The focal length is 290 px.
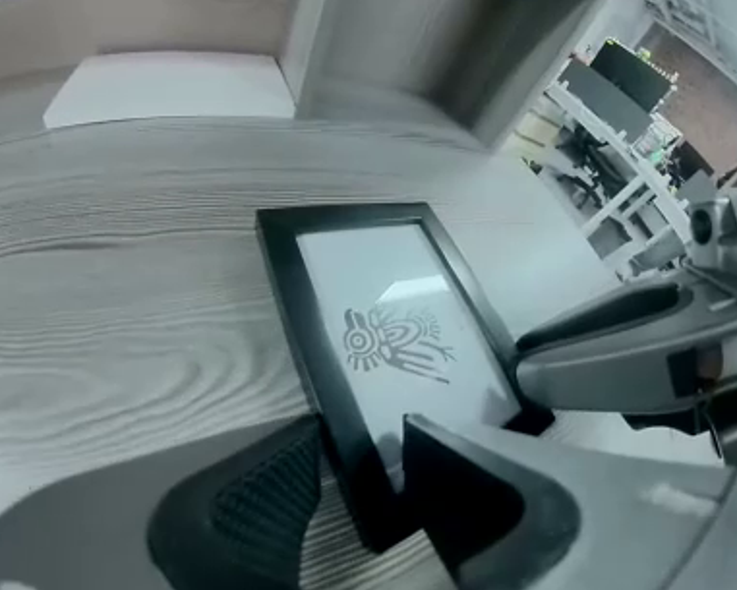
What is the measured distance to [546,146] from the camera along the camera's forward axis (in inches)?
91.46

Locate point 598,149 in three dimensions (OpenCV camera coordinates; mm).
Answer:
(2195, -1328, 2166)

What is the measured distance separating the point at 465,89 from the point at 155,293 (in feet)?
1.436

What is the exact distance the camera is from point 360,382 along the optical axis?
127 millimetres

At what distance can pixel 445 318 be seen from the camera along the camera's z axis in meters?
0.152

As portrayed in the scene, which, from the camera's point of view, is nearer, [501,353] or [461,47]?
[501,353]

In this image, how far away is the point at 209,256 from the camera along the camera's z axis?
131 millimetres

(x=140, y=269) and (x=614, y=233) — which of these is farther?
(x=614, y=233)

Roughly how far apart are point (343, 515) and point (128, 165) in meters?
0.217

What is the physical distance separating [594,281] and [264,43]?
43.1 cm

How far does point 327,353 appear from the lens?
127 mm

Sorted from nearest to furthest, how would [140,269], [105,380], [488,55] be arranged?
[105,380], [140,269], [488,55]

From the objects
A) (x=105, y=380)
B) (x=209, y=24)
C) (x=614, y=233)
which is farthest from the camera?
(x=614, y=233)

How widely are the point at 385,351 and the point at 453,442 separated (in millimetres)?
56

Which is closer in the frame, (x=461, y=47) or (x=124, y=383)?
(x=124, y=383)

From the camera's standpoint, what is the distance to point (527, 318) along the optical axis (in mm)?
193

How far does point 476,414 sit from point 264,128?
0.771 ft

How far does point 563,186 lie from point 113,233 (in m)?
3.401

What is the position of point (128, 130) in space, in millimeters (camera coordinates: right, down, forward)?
(-167, -112, 148)

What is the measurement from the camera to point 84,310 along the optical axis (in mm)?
95

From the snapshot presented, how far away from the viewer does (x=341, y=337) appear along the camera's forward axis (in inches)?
5.19

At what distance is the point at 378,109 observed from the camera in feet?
0.915

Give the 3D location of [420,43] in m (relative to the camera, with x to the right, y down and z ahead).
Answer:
(0.069, -0.315, 0.291)
